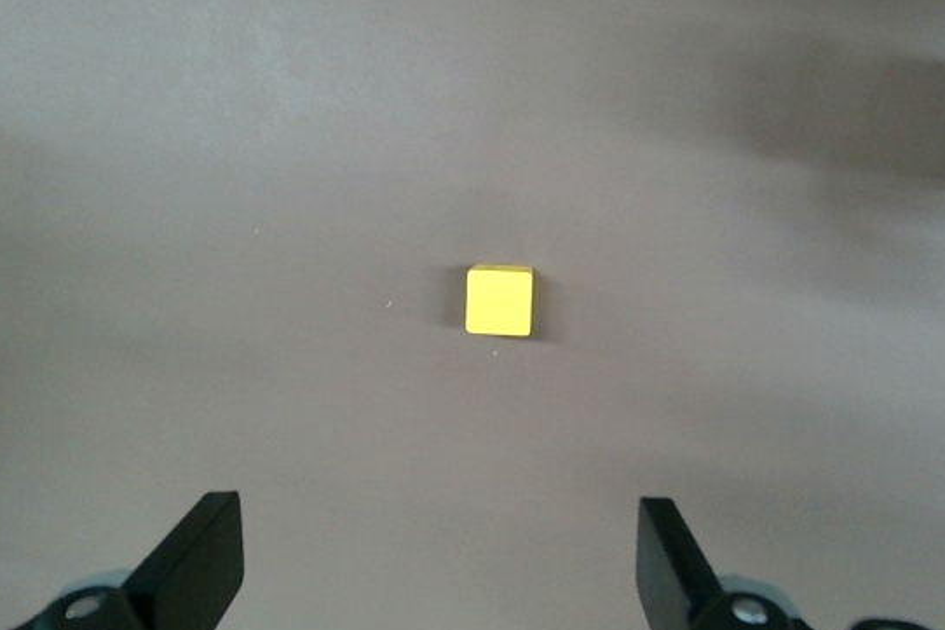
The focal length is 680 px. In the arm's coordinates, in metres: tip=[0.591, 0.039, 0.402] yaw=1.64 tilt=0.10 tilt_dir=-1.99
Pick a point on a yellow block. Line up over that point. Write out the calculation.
Yellow block: pixel (499, 290)
Where the gripper would land: (514, 312)
Error right in the picture ~ -0.012 m
Error up in the picture ~ 0.017 m
Picture right, in the arm's axes = (cos(yaw), sin(yaw)) = (cos(1.64), sin(1.64)) = (-0.069, 0.998)
Picture up, in the arm's axes = (-sin(yaw), cos(yaw)) = (-0.998, -0.069)
Move = error right * picture right + error up * picture up = -0.012 * (-0.069, 0.998) + 0.017 * (-0.998, -0.069) = (-0.016, -0.013) m
Target = tip + move = (0.591, 0.039) + (-0.016, -0.013) = (0.575, 0.026) m
Length of the move = sqrt((-0.016)**2 + (-0.013)**2) = 0.021 m
Lined up before moving (within 0.02 m)? 0.021 >= 0.02, so no
